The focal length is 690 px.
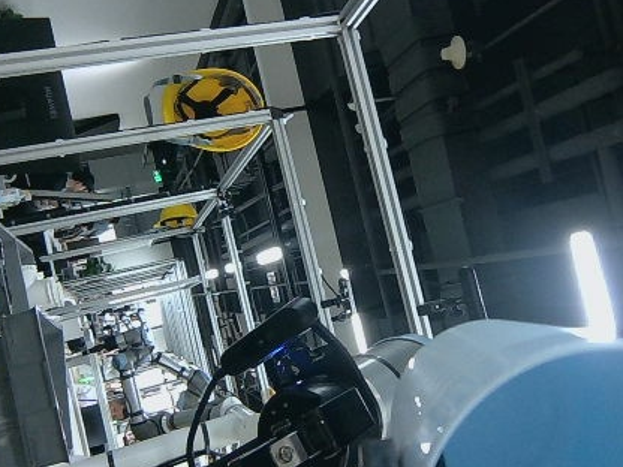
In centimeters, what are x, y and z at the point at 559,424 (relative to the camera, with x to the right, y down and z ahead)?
(7.0, 5.4, 19.2)

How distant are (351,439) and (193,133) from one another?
1439 mm

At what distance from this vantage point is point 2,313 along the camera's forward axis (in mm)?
2019

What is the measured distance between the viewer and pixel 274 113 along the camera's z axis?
1.842 meters

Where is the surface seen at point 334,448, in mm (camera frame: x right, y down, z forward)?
(13, 120, 386)

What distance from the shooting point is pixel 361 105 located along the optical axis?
50.15 inches

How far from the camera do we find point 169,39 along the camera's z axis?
119.9 centimetres

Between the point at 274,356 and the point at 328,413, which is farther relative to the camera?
the point at 274,356

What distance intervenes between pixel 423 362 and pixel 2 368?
5.787ft

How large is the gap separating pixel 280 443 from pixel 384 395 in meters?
0.164

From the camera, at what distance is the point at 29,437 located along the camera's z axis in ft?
5.633

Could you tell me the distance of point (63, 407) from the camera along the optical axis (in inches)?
71.88

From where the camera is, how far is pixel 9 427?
171.4cm

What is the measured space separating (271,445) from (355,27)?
39.90 inches

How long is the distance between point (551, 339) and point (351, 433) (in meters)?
0.270

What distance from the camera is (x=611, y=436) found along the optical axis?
0.179 m

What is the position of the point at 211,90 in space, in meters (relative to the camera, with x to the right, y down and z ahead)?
(-0.264, -0.381, 1.866)

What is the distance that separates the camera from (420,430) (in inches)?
5.66

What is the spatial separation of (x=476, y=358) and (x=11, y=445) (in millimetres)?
1795
